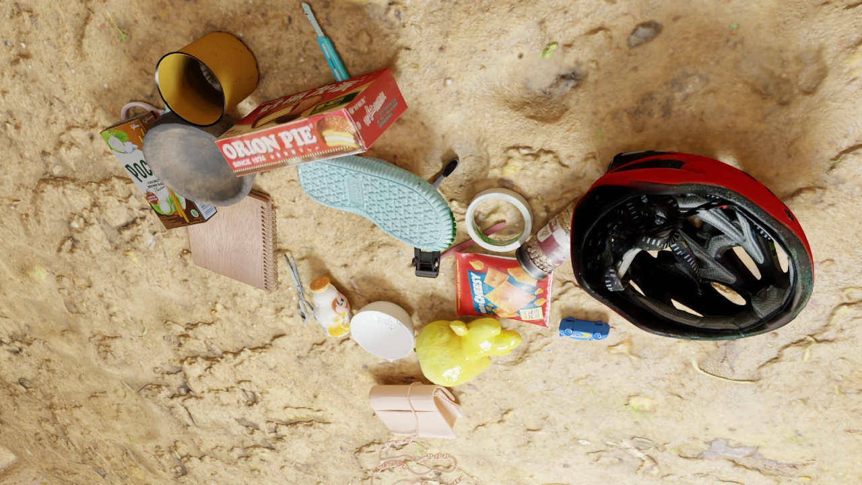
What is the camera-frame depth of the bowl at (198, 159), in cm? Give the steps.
Opposite edges: (154, 174), (255, 175)
Physical size parallel to the image plane ≈ 14.9 cm
Size in pixels = √((255 - 154)² + (175 - 174)²) = 101 px
Focal length ≈ 620 px
Distance = focal length · physical size / size in pixels = 620 · 14.9 / 101 = 91.5 cm
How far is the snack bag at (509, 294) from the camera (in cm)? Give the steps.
Opposite edges: (455, 282), (551, 295)
Physical size parallel to the image plane ≈ 14.5 cm
Size in pixels = √((551 - 455)² + (295 - 282)²) = 97 px
Distance = focal length · physical size / size in pixels = 620 · 14.5 / 97 = 92.7 cm
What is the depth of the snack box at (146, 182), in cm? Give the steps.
Opposite edges: (128, 117), (194, 224)
Physical size parallel to the image plane ≈ 20.2 cm
Size in pixels = √((194 - 128)² + (224 - 117)²) = 126 px
Distance = focal length · physical size / size in pixels = 620 · 20.2 / 126 = 99.4 cm
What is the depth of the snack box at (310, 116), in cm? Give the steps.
Opposite edges: (221, 152), (405, 101)
Physical size parallel to the image plane ≈ 24.5 cm
Size in pixels = √((405 - 221)² + (152 - 101)²) = 191 px
Distance = focal length · physical size / size in pixels = 620 · 24.5 / 191 = 79.5 cm
